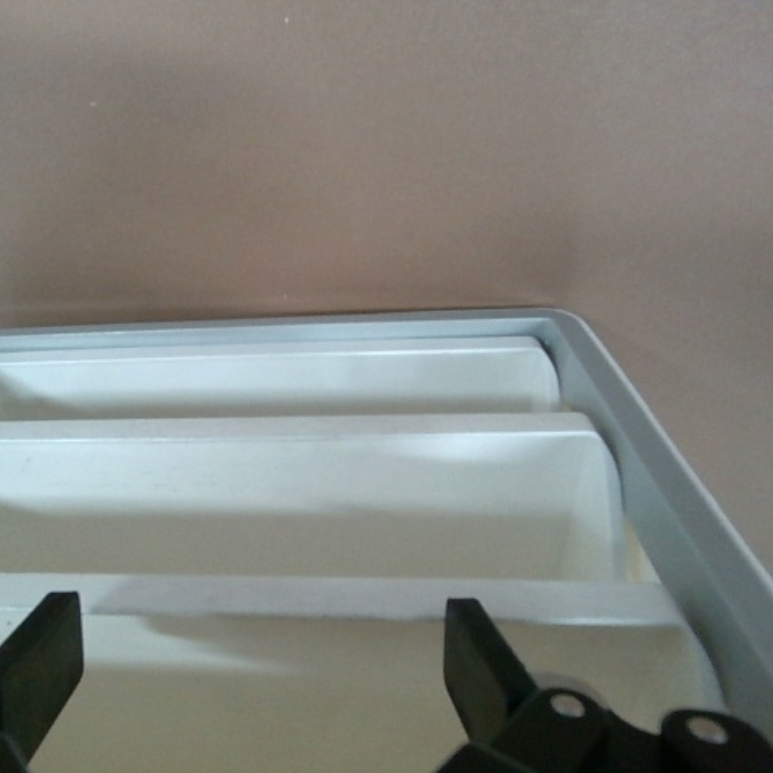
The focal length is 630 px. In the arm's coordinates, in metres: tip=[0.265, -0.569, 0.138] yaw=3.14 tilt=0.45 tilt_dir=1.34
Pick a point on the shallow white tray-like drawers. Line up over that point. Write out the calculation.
Shallow white tray-like drawers: at (252, 483)
Spot straight below the gripper: (265, 629)
Error right in the image ≈ -0.014 m
Error up in the image ≈ 0.002 m
Image right, in the arm's axes = (cos(yaw), sin(yaw)) = (cos(3.14), sin(3.14)) = (-1.000, 0.002)
Image up, in the arm's axes = (-sin(yaw), cos(yaw)) = (-0.002, -1.000)
Move = error right × image right + error up × image up = -0.014 × (-1.000, 0.002) + 0.002 × (-0.002, -1.000) = (0.014, -0.002) m
Target = tip + move = (0.265, -0.569) + (0.014, -0.002) = (0.279, -0.571) m
Distance to move = √(0.014² + (-0.002)²) = 0.014 m
Lined up to begin with (within 0.02 m)? 0.014 < 0.02, so yes
